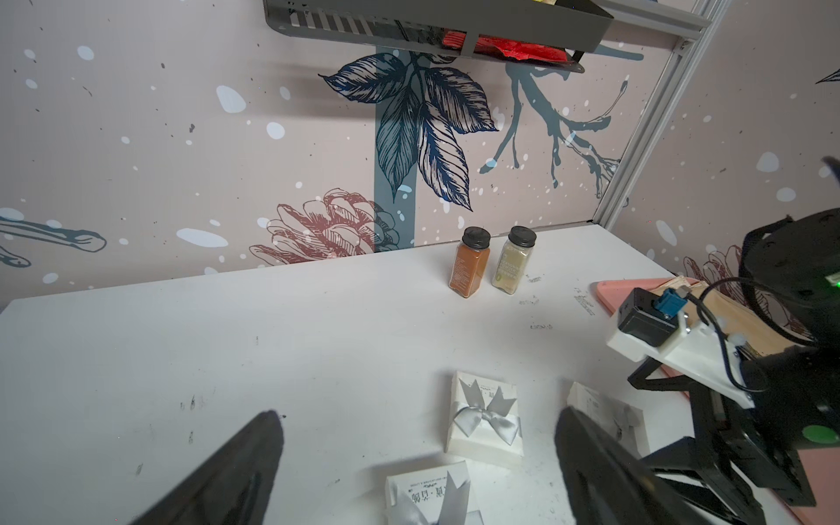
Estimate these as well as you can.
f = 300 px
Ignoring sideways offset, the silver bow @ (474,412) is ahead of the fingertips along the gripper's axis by 14 cm.
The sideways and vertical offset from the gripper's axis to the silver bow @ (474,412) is 6 cm right and 18 cm down.
